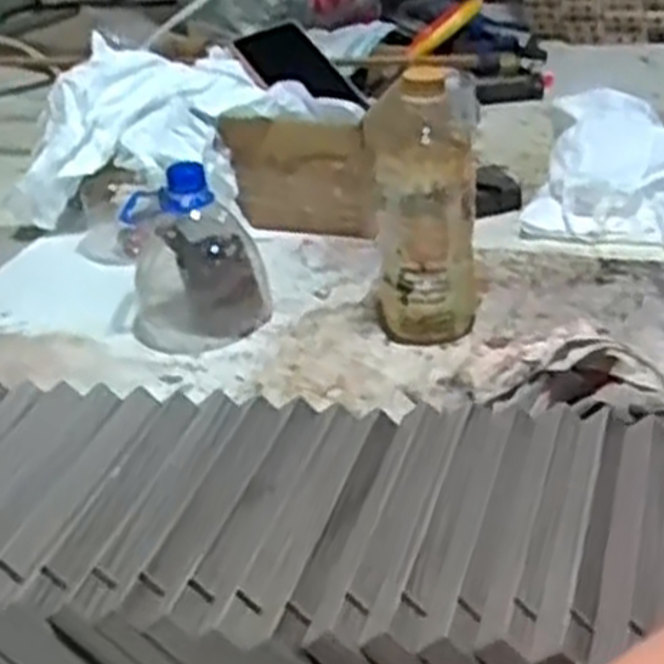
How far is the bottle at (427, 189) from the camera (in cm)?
80.7
